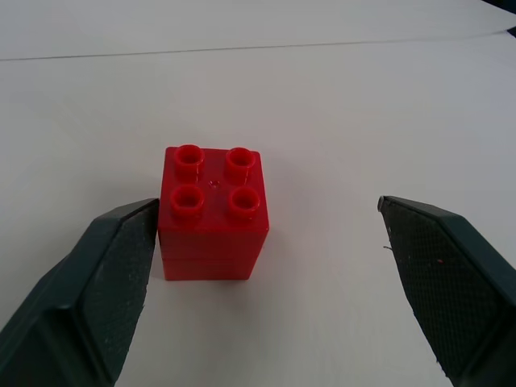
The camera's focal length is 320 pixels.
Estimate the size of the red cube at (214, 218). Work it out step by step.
Real size ≈ 4.9 cm
Edges: (214, 149), (214, 279)
Apparent size = 279 − 149 = 130 px
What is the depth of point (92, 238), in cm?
6.7
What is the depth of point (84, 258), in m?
0.06
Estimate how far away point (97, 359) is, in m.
0.06
